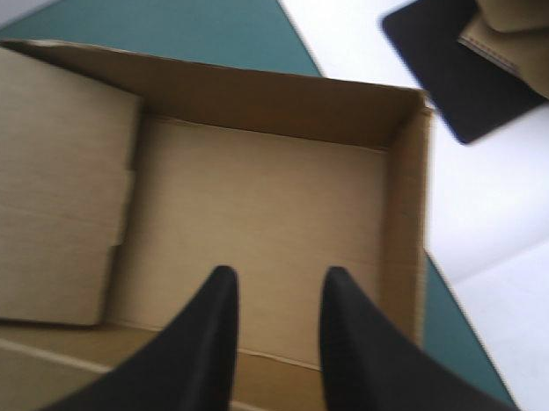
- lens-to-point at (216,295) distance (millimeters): 100
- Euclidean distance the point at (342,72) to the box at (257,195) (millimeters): 217
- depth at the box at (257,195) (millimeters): 346
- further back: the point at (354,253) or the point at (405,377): point at (354,253)
